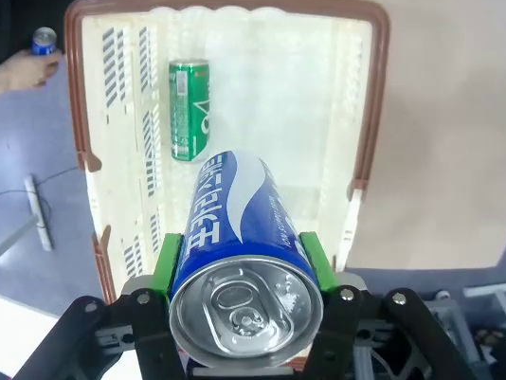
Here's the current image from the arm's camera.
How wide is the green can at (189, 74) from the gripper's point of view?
4.9cm
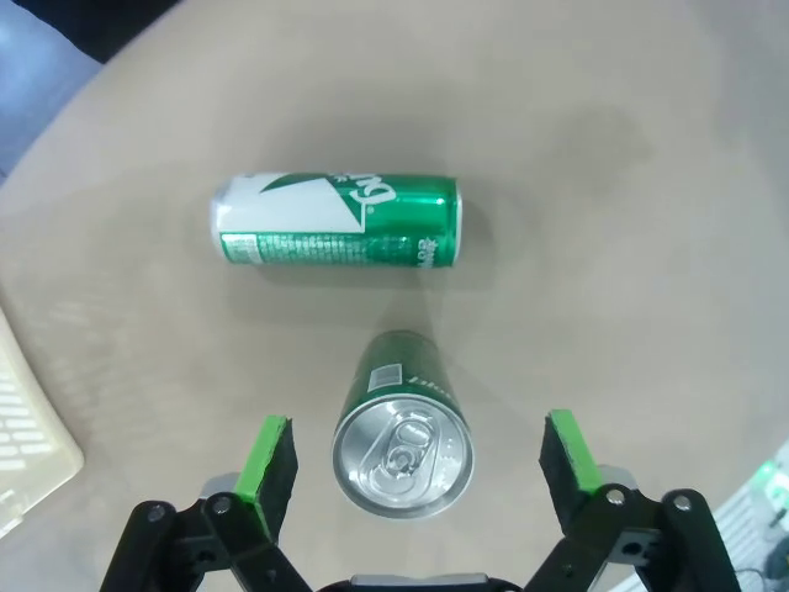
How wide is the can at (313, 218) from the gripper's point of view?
4.8cm
